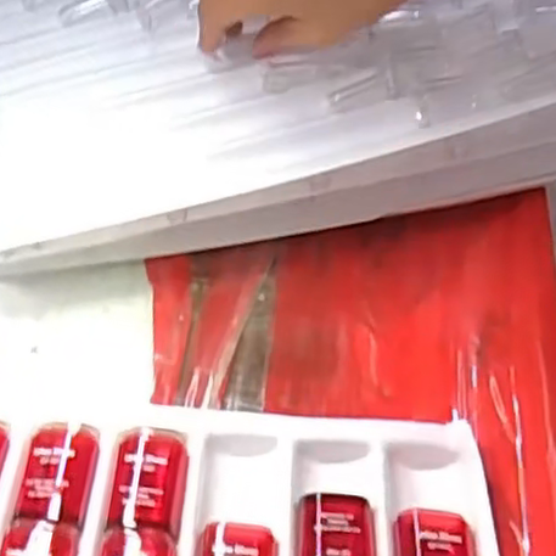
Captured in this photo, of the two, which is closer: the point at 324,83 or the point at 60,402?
the point at 60,402

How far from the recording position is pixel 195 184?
405mm

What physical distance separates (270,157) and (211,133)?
4.0 cm

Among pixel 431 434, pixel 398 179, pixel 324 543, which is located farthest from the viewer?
pixel 398 179

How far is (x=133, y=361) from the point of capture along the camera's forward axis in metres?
0.416

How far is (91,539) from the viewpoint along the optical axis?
357 millimetres

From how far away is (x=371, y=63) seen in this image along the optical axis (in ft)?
1.439

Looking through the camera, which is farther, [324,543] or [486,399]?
[486,399]

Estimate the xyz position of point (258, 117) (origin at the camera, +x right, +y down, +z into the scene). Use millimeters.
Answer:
(-10, -86, 426)

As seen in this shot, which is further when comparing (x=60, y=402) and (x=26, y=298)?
(x=26, y=298)

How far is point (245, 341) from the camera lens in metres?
0.437

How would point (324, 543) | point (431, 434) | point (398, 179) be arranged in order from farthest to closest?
point (398, 179)
point (431, 434)
point (324, 543)

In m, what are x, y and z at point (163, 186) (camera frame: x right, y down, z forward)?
(-0.058, -0.046, 0.404)

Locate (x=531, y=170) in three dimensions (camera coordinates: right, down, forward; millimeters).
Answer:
(141, -60, 452)

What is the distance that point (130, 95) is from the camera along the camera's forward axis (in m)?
0.445

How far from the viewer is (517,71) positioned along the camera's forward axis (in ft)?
1.383

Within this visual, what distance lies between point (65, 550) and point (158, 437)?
0.059 m

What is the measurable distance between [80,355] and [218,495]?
100 millimetres

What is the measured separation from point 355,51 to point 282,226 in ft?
0.355

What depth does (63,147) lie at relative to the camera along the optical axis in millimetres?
424

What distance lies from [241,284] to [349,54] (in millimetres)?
144

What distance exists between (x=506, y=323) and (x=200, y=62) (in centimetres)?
22.2

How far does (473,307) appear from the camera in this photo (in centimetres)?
44.9
